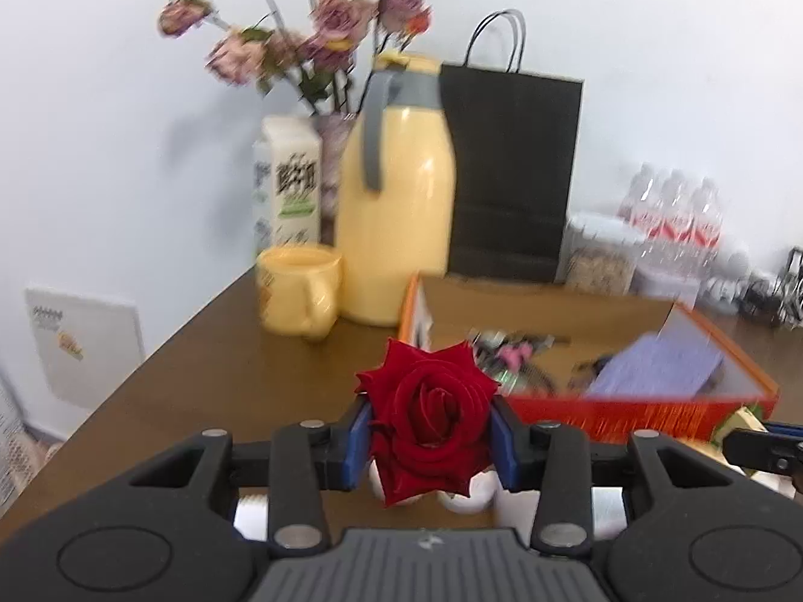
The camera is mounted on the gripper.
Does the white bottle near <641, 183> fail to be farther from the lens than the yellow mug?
No.
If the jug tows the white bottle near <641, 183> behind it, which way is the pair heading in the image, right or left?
Left.
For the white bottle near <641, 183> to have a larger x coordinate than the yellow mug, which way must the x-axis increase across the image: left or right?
Right.
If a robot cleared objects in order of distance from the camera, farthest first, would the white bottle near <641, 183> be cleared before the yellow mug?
Yes.
